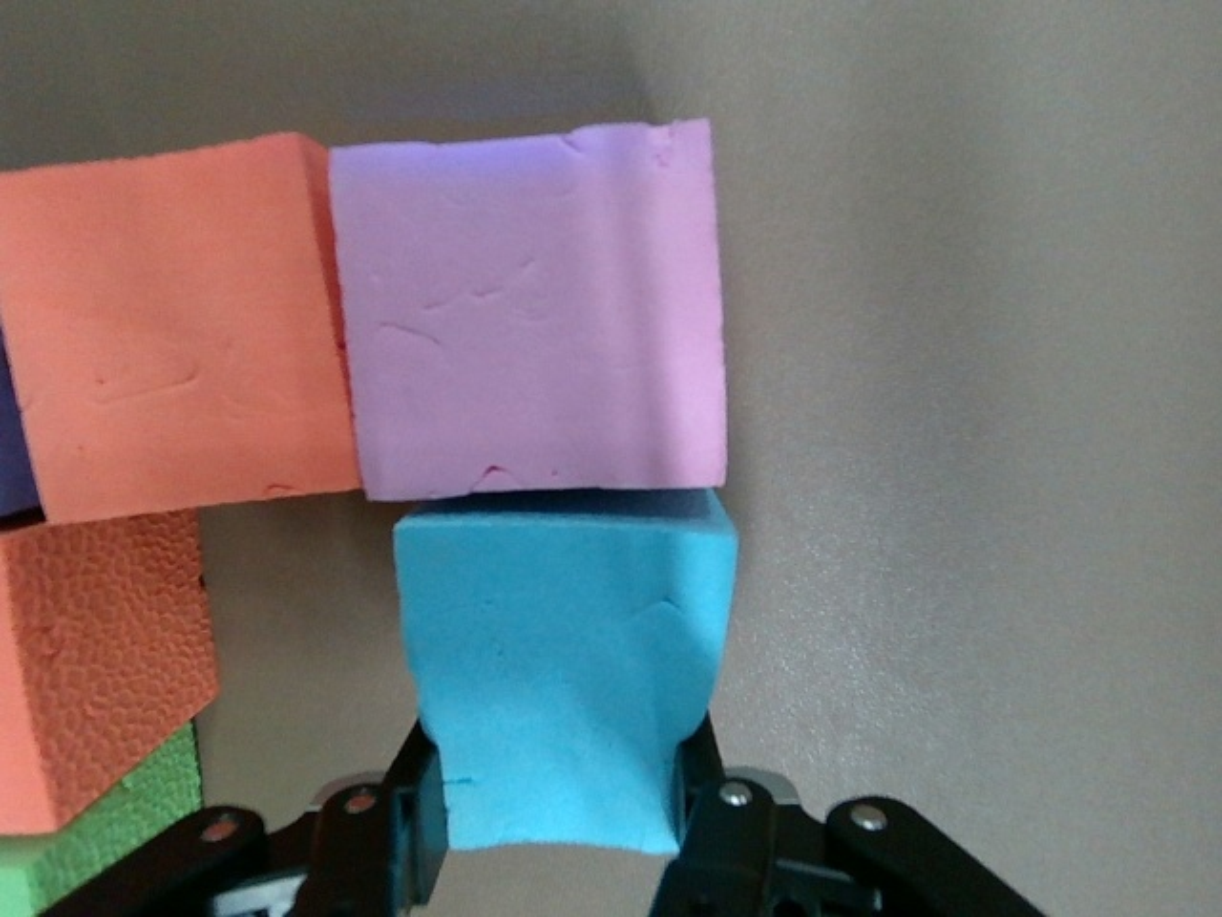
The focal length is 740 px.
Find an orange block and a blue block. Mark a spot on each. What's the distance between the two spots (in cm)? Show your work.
Orange block: pixel (172, 287), depth ≈ 12.6 cm
Blue block: pixel (566, 616), depth ≈ 12.6 cm
Offset in the image plane ≈ 8.8 cm
Depth offset = 12.6 - 12.6 = 0.0 cm
Total distance = √(offset in the image plane² + depth offset²) = √(8.8² + 0.0²) = 8.8 cm
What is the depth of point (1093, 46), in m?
0.168
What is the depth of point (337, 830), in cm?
10.8
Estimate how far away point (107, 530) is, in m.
0.160
